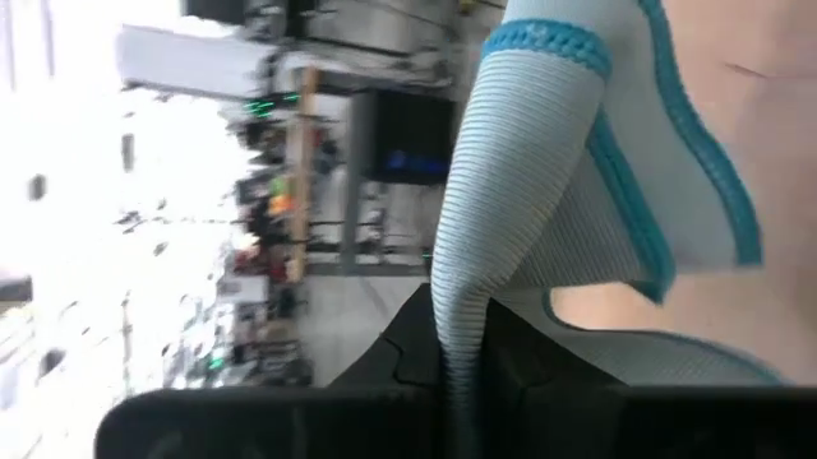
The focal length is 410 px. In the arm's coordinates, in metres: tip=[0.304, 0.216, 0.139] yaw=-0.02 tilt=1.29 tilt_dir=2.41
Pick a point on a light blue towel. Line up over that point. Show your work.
Light blue towel: at (461, 334)
Going straight down, the gripper lands at: (790, 324)
Offset right in the picture ≈ 0.026 m, after correcting for the viewing angle (in raw pixels, the point is left of the landing spot)
Offset up in the picture ≈ -0.009 m
Picture right, in the arm's axes = (cos(yaw), sin(yaw)) = (cos(-0.02), sin(-0.02)) = (1.000, -0.020)
Picture up, in the arm's axes = (-sin(yaw), cos(yaw)) = (0.020, 1.000)
Move = offset right × picture right + offset up × picture up = 0.026 × (1.000, -0.020) + (-0.009) × (0.020, 1.000) = (0.026, -0.010) m
Goal = tip + move = (0.304, 0.216) + (0.026, -0.010) = (0.330, 0.206) m
Distance to move = √(0.026² + (-0.010)²) = 0.028 m
Lined up before the move (within 0.02 m)? 0.028 ≥ 0.02, so no
